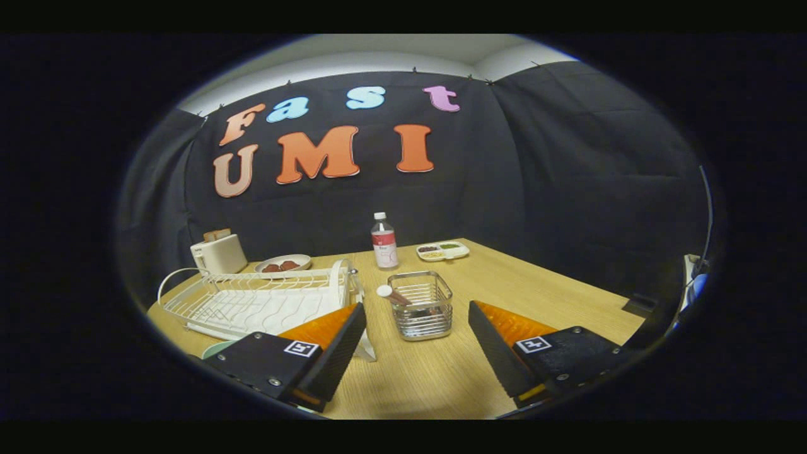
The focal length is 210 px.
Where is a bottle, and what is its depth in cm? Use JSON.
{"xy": [382, 232], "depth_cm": 52.8}
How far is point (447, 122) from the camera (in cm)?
79.0
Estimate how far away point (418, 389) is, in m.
0.163
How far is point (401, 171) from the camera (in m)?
0.789
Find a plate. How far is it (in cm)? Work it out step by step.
Position in the image: (449, 250)
Edge pixels: (418, 254), (467, 247)
Size in the image = √((467 - 418)² + (254 - 247)²) = 49 px
Physical size ≈ 16.1 cm
Distance from the camera = focal length · physical size / size in the image = 210 · 16.1 / 49 = 69.0 cm
